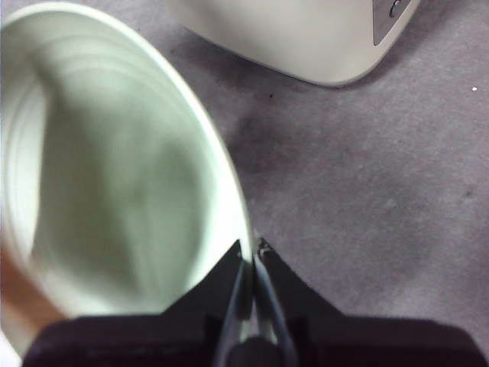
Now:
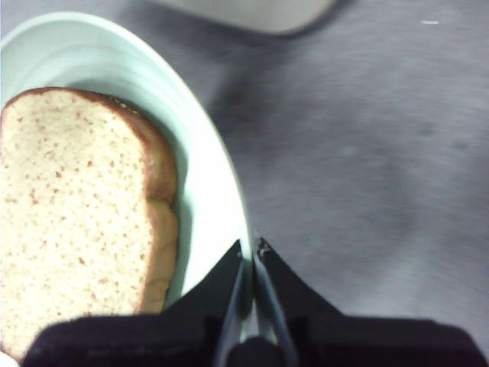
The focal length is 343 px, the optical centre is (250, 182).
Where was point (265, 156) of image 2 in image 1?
[302, 198]
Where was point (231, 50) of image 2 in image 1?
[276, 93]
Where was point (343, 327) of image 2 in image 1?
on the gripper
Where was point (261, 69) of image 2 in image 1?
[304, 115]
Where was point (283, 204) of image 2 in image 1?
[316, 248]
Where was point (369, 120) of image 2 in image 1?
[410, 175]
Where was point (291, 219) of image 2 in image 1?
[324, 264]
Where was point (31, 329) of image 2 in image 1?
hidden
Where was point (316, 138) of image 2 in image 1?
[355, 186]
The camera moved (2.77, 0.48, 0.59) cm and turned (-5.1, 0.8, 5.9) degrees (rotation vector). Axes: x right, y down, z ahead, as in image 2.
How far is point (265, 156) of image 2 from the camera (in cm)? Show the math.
In image 1: (302, 198)
Lens distortion: small
With the camera's turn undone = (302, 198) rotated by (5.1, -0.8, -5.9) degrees = (297, 162)
Parallax in x = 297 - 265 = 32 px
Pixels from centre = 297 - 250 = 47 px
Depth = (focal length * move right - pixels from centre * move ahead) / parallax = (343 * 2.77 - 47 * 0.59) / 32 = (950.11 - 27.73) / 32 = 922.38 / 32 = 28.8 cm
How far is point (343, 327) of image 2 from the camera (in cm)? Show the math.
In image 1: it moves with the camera, so can't triangulate
Depth by eye ≈ 5.7 cm
